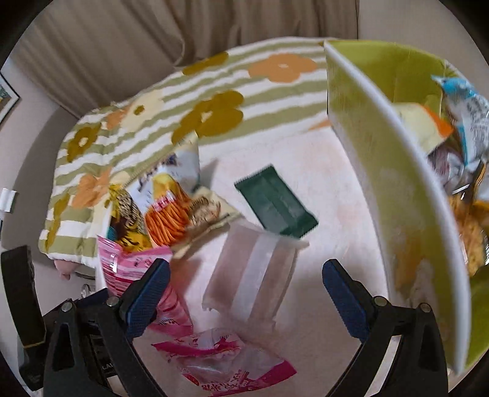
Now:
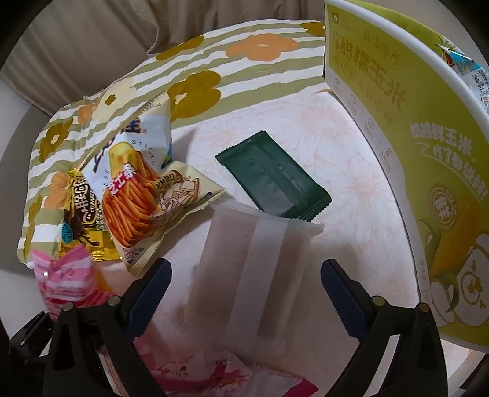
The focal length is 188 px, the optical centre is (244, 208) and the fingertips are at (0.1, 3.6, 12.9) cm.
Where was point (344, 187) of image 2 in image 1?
[330, 213]
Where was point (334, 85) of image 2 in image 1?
[334, 123]
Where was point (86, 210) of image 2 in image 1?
[129, 218]
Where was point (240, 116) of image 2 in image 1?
[255, 150]
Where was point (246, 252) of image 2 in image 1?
[248, 257]
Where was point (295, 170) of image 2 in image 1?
[291, 200]
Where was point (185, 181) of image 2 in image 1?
[210, 204]
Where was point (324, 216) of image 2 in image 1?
[310, 235]
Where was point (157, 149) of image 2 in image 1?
[189, 179]
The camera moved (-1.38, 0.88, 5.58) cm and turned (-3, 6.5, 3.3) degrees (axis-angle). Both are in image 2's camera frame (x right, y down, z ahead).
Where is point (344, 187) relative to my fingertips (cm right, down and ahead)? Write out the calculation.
In image 1: (330, 213)
Lens distortion: too large to triangulate
Estimated depth ≈ 14.1 cm
Right of the camera ≈ 8.4 cm
Down from the camera ≈ -1.8 cm
Offset = (right, down, depth) - fingertips = (8.4, -1.8, 14.1) - (0.1, 3.6, 12.9) = (8.3, -5.4, 1.2) cm
Between the fingers? no
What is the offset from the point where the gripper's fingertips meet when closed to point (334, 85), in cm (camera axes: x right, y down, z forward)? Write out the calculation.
In image 1: (334, 123)
Lens distortion: too large to triangulate
Estimated depth ≈ 16.2 cm
Right of the camera ≈ 10.3 cm
Down from the camera ≈ -14.0 cm
Offset = (right, down, depth) - fingertips = (10.3, -14.0, 16.2) - (0.1, 3.6, 12.9) = (10.2, -17.6, 3.3) cm
Between the fingers? no
